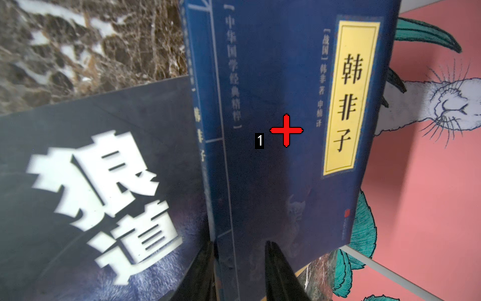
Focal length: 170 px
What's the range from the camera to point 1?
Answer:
3.9 inches
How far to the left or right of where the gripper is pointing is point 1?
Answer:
right 1.2 inches
